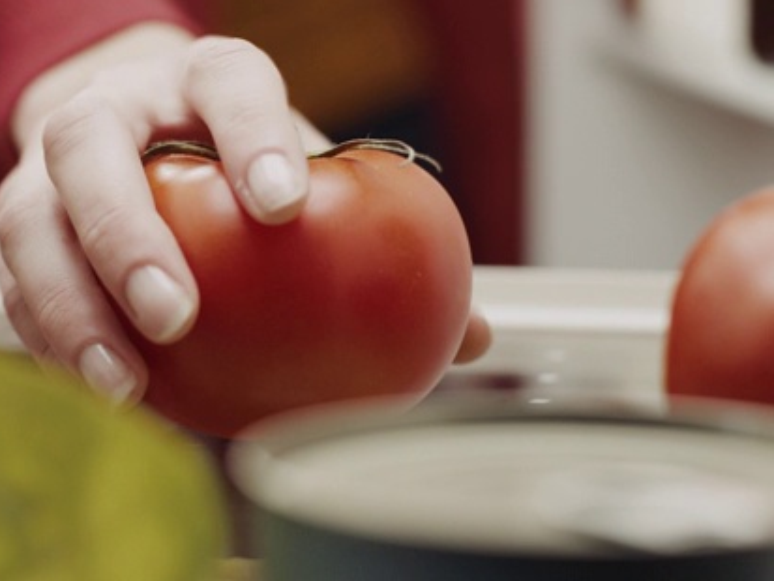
Q1. How much is the width of the red tomato at (310, 287)?
a. 4.9 centimetres
b. 7.9 centimetres
A1. b

